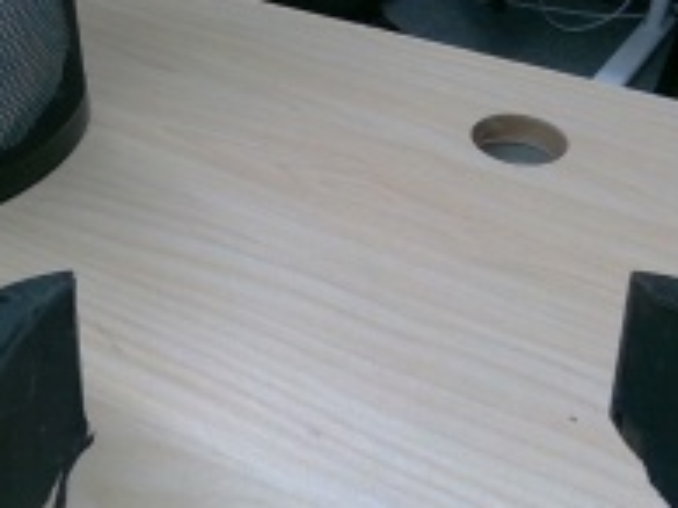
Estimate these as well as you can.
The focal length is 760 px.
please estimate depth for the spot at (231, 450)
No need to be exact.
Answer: Approx. 0.25 meters.
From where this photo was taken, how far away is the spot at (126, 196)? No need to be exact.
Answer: Approx. 0.36 meters.
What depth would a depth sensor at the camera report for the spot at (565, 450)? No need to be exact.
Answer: Approx. 0.26 meters.
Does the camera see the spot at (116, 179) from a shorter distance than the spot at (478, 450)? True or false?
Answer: False.
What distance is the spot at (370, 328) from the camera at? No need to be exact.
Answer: Approx. 0.30 meters.
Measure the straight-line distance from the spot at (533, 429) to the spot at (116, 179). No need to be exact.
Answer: Approx. 0.23 meters.
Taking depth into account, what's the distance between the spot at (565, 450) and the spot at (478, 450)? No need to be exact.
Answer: Approx. 0.03 meters.
